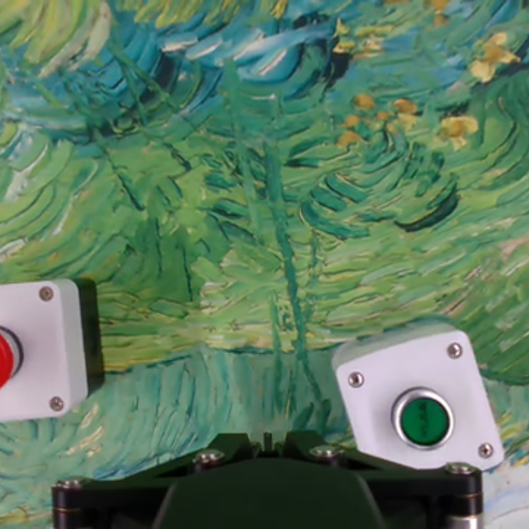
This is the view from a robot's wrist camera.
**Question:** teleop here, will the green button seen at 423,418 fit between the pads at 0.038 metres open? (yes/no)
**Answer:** Yes

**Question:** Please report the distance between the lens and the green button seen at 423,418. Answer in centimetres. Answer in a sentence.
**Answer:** Relative to the camera, the green button seen at 423,418 sits at a depth of 33.1 centimetres.

